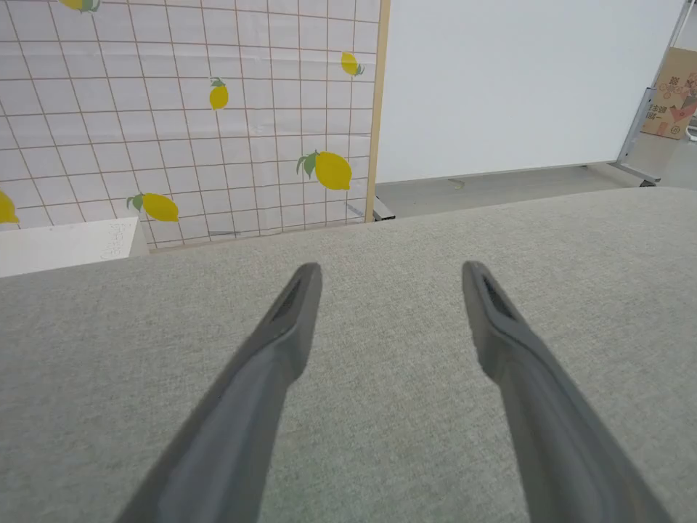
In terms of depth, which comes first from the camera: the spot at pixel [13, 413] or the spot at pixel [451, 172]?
The spot at pixel [13, 413]
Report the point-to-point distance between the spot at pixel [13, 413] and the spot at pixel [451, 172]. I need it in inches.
About 43.3 inches
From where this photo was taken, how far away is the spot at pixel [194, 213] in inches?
About 28.1 inches
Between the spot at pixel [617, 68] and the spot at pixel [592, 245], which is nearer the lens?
The spot at pixel [592, 245]
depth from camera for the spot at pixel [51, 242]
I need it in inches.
About 23.9 inches
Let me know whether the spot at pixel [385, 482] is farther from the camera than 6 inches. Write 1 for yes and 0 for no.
0
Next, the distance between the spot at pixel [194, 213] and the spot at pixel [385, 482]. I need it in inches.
About 27.2 inches
